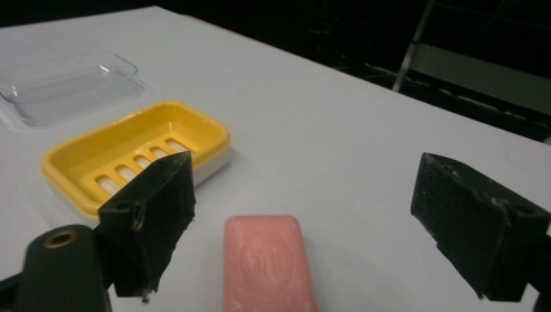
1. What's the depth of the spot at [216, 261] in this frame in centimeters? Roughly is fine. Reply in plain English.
Around 20 cm.
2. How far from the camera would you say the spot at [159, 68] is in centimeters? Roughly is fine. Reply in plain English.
Depth: 42 cm.
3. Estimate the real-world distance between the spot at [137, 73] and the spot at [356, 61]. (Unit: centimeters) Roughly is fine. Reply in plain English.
Approximately 166 cm.
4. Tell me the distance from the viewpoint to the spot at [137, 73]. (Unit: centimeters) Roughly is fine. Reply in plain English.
Maybe 40 cm.
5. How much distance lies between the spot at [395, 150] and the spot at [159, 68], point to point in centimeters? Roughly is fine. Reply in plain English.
Around 35 cm.
